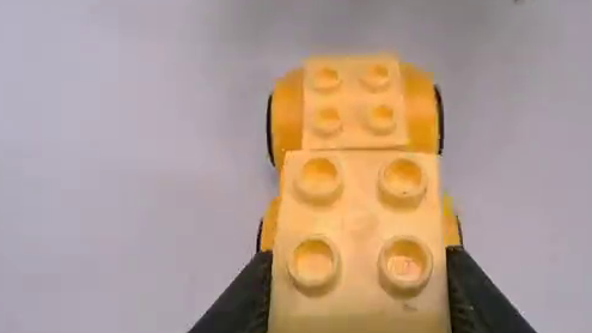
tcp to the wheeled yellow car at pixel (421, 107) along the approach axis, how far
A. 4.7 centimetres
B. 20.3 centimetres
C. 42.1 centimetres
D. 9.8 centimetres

A.

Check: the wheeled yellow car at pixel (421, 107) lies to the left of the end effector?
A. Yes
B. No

B.

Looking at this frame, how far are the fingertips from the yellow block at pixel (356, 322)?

1.4 centimetres

